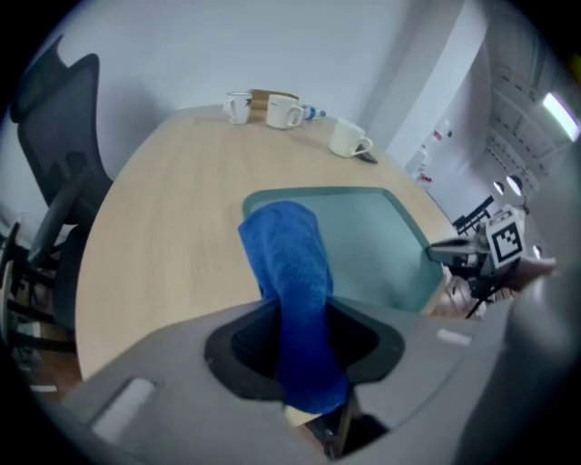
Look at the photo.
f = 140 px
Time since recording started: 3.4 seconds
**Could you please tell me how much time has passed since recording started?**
3.4 seconds

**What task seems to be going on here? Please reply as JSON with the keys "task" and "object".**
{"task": "holding or moving an item with a gripper above a table", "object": "blue cloth"}

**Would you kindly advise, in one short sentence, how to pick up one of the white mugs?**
Grip the mug gently by its handle or sides and keep it upright in case it holds liquid.

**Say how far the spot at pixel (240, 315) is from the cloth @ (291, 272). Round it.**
2 inches

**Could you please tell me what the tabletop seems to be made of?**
Light-coloured wood or wood laminate

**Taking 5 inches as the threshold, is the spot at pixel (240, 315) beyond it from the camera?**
No

